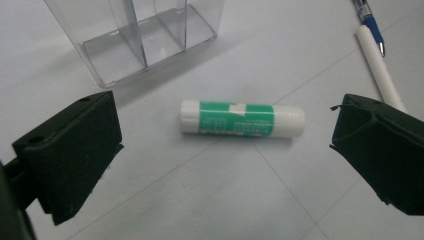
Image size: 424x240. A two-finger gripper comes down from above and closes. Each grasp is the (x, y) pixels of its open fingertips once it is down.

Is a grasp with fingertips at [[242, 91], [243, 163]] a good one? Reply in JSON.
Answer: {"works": true}

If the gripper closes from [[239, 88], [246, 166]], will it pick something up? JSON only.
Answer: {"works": true}

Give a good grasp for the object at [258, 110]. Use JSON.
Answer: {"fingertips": [[239, 101], [241, 149]]}

